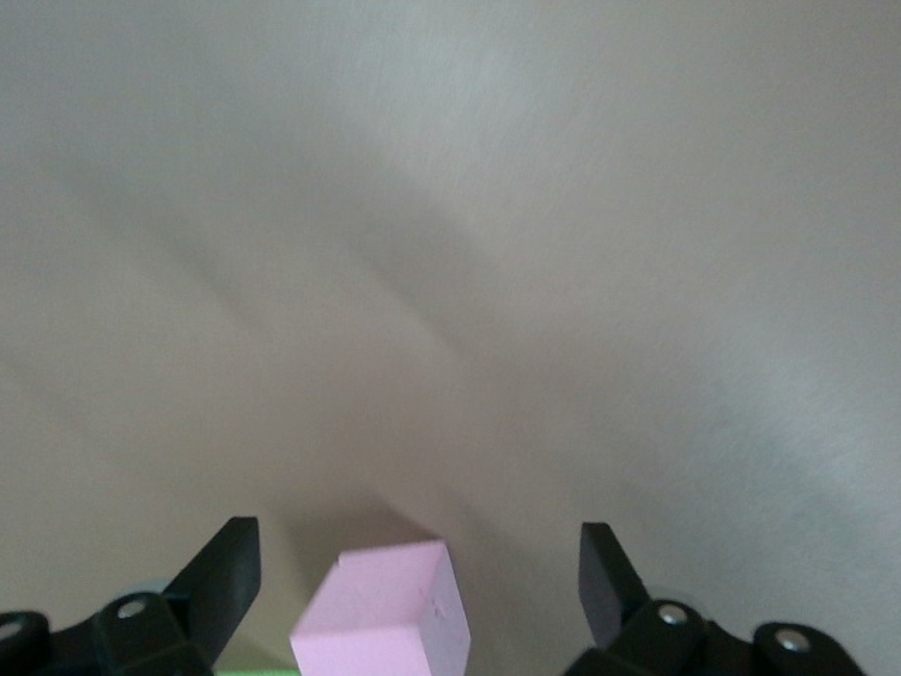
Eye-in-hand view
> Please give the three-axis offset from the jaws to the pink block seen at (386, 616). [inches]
In gripper coordinates, the offset from the fingertips to the pink block seen at (386, 616) is 0.8 inches to the left, 2.5 inches down and 2.7 inches forward.
